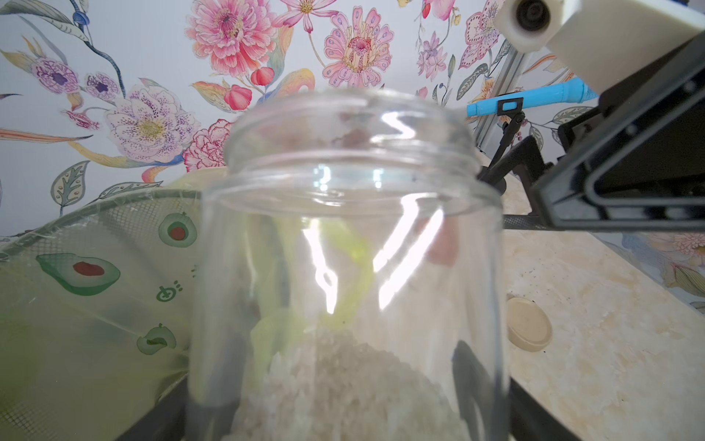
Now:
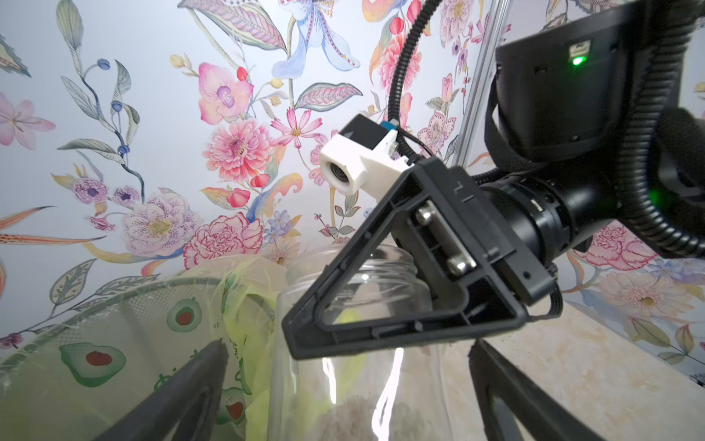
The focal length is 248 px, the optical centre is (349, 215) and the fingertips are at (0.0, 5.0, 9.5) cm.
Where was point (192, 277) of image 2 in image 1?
[177, 189]
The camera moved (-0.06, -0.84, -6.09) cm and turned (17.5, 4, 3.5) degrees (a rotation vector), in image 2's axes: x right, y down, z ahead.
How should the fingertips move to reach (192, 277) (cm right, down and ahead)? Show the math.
Match in image 1: (177, 189)
Lens distortion: small
With the camera's turn undone = (177, 189) rotated by (-17.5, -4, -3.5) degrees = (147, 278)
Shift in x = 147 - 192 = -45 px
Pixels from centre = 147 - 349 = -202 px
Depth = (focal length * move right - pixels from centre * move ahead) / shift = (248 * (-0.06) - (-202) * (-6.09)) / (-45) = (-14.88 - 1230.18) / (-45) = -1245.06 / (-45) = 27.7 cm
Right of the camera ~ -17.6 cm
Down from the camera ~ 6.5 cm
Offset = (right, down, depth) - fingertips = (-17.6, 6.5, 27.7) - (0.0, 5.0, 9.5) = (-17.6, 1.5, 18.2) cm
Between the fingers? no
